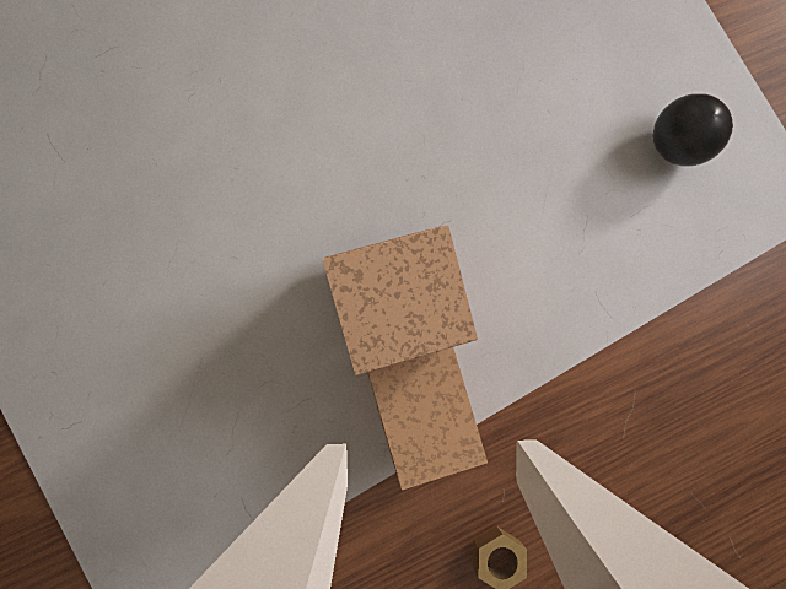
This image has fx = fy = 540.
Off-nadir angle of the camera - 7 deg
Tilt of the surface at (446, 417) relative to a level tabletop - 0 deg
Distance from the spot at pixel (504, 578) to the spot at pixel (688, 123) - 26.3 cm
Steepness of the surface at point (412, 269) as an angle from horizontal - 11 deg
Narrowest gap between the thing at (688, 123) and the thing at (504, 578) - 22.9 cm
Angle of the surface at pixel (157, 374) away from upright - 90 deg
